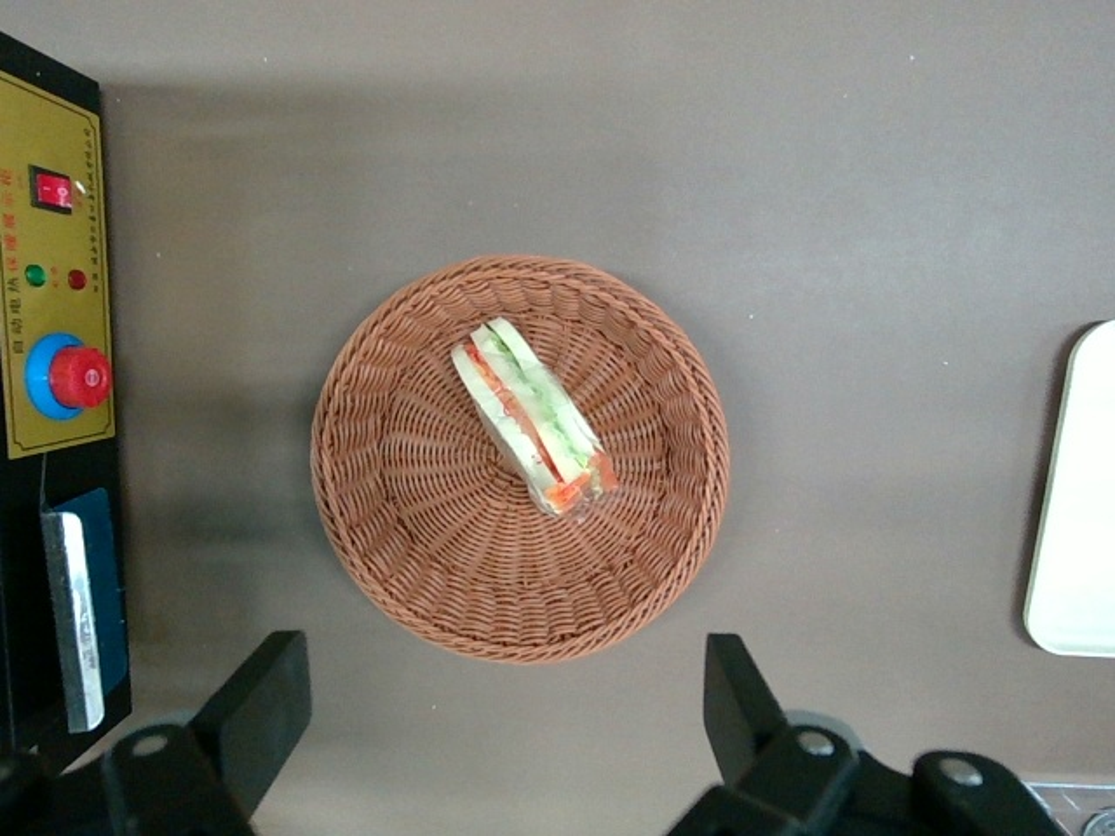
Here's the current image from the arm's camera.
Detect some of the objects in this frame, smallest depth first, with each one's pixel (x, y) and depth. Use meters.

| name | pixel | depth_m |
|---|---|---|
| wrapped sandwich | [565, 467] | 0.400 |
| black yellow control box | [65, 680] | 0.434 |
| round wicker basket | [415, 502] | 0.528 |
| white plastic tray | [1070, 606] | 0.537 |

